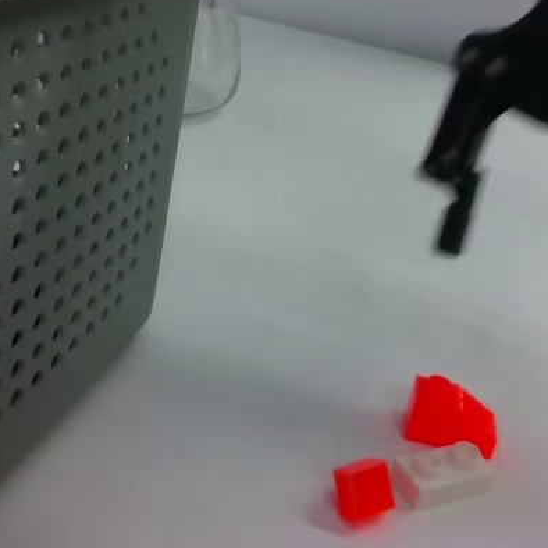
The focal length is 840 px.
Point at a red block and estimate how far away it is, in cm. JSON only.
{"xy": [449, 413], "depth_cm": 30.8}
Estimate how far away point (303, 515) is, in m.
0.272
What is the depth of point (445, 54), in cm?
81.4
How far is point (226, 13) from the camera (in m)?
0.584
